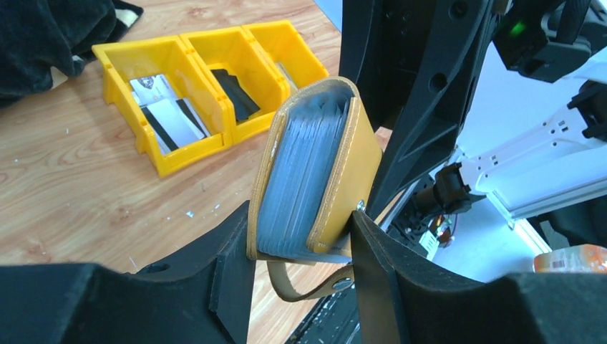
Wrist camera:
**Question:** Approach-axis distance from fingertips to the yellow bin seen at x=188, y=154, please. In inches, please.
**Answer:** Close to 8.5 in.

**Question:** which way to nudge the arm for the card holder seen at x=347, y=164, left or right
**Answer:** That's right.

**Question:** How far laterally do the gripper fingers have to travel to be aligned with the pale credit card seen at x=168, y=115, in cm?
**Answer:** Roughly 22.0 cm to the left.

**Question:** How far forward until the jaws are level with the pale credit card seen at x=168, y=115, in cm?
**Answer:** 28.8 cm more.

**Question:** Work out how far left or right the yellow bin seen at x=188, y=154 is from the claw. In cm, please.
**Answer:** Close to 17.3 cm to the left.

